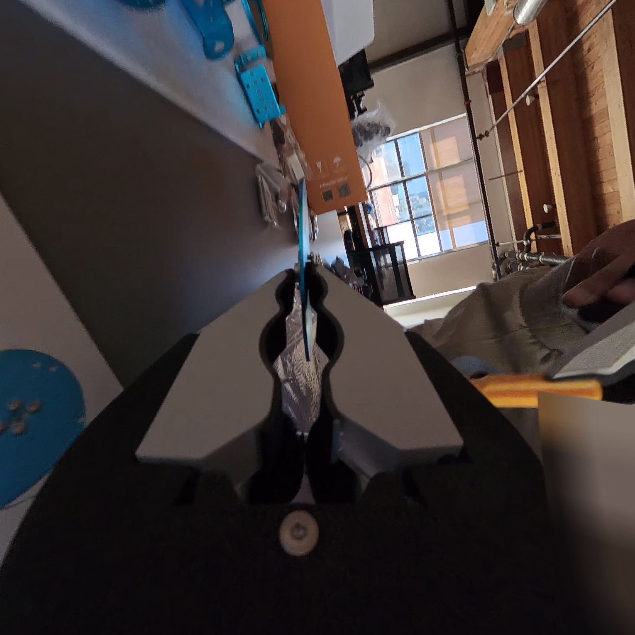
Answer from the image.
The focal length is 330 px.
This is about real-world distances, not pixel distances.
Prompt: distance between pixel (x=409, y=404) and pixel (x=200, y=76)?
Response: 239 mm.

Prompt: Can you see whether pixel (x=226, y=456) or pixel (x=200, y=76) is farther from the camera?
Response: Pixel (x=200, y=76).

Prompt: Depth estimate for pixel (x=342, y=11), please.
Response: 661 mm.

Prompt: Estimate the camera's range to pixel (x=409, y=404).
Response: 76 mm.

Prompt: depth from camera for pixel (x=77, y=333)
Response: 99 mm.

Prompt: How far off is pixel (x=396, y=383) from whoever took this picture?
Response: 81 mm.

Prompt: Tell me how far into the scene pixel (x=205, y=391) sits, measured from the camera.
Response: 77 mm.

